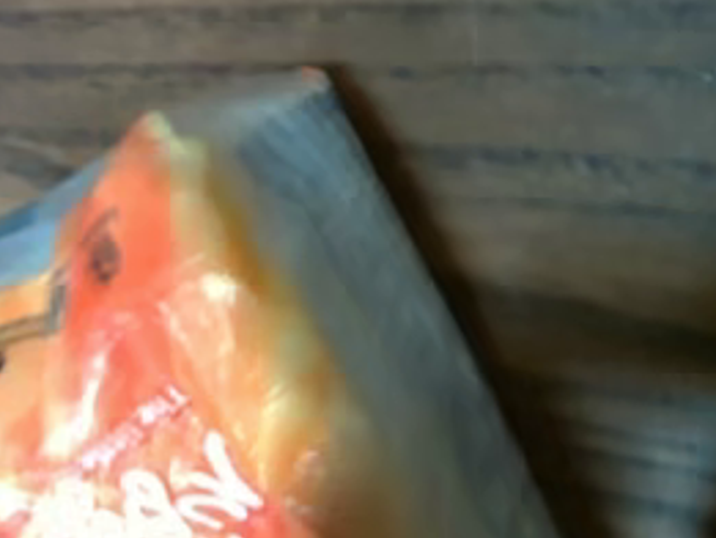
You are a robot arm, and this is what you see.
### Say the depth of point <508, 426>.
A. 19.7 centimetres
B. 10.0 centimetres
B

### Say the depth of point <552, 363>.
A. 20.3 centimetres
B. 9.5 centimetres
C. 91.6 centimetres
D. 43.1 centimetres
B

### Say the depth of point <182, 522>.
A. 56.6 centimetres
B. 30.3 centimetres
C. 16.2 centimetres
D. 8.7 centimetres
D

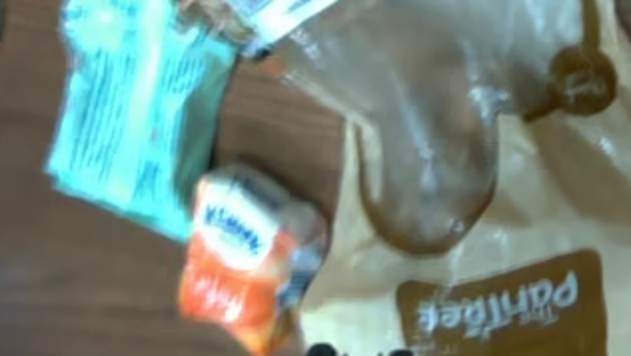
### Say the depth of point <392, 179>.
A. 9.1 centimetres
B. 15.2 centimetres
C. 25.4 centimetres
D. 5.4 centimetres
C

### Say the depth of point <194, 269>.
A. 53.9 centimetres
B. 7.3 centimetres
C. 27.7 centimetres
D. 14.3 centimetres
C

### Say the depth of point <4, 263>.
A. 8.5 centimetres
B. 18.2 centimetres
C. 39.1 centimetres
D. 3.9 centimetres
C

